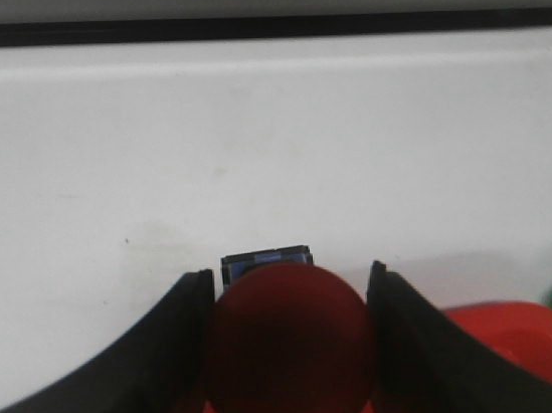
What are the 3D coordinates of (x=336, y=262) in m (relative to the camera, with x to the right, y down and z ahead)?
(0.035, 0.033, 0.287)

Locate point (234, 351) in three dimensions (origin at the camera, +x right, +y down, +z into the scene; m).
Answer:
(-0.008, 0.029, 0.102)

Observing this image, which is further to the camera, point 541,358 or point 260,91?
point 260,91

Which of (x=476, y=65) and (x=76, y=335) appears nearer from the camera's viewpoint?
(x=76, y=335)

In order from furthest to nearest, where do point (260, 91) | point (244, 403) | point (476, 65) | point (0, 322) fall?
point (476, 65), point (260, 91), point (0, 322), point (244, 403)

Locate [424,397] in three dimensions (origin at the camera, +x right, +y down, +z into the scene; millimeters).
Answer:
(25, 32, 83)

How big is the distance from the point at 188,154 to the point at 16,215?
0.314 ft

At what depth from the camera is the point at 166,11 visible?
0.283m

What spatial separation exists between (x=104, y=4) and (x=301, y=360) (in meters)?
0.237

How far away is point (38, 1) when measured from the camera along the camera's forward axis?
256mm

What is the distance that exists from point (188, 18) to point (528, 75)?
228 mm

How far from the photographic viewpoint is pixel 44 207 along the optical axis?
271mm

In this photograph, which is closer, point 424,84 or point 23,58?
point 23,58

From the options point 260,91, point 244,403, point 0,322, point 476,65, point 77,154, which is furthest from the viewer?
point 476,65

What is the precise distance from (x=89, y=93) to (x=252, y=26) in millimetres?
108

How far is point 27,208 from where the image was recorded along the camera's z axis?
0.269m

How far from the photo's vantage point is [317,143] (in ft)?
0.993

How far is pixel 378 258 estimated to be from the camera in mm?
290

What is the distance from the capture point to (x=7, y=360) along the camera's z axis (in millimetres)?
251

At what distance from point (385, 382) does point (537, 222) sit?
24.6 cm

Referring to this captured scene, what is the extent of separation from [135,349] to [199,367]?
0.028 meters

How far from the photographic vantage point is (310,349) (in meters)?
0.101

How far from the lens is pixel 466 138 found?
1.032ft
